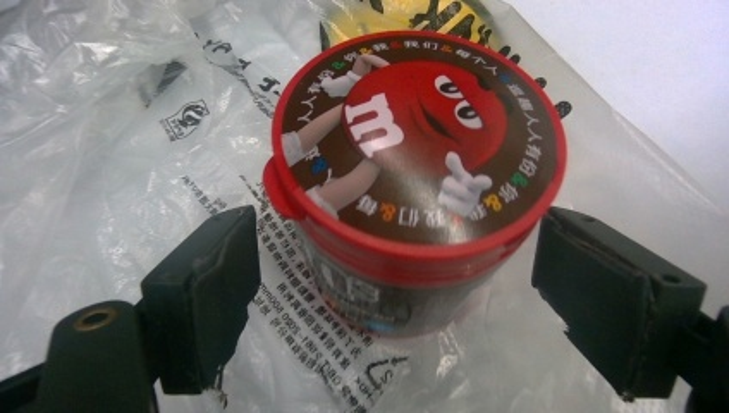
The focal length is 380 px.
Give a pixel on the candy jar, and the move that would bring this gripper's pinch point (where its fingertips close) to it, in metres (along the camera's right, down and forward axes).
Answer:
(413, 172), offset (0.001, -0.013, -0.039)

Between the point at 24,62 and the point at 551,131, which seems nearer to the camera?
the point at 551,131

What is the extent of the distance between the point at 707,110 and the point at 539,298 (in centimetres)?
15.2

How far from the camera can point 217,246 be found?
0.075 meters

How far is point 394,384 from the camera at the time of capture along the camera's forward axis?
0.117 metres

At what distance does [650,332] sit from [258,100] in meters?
0.153

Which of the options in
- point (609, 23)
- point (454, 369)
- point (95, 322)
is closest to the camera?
point (95, 322)

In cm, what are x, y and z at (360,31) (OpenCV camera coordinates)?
(-0.2, -9.5, 20.3)

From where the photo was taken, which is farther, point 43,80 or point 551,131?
point 43,80

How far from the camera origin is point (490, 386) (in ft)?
0.379

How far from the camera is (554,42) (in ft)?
0.701

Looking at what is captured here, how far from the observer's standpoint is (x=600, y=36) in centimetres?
21.7

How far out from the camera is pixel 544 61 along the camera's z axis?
205 mm

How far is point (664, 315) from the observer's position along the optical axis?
0.206 feet

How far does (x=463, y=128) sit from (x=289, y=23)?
170mm

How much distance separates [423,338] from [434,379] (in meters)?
0.013

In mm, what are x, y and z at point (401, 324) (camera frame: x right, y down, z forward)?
(9, 29, 90)

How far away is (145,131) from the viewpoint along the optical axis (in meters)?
0.160
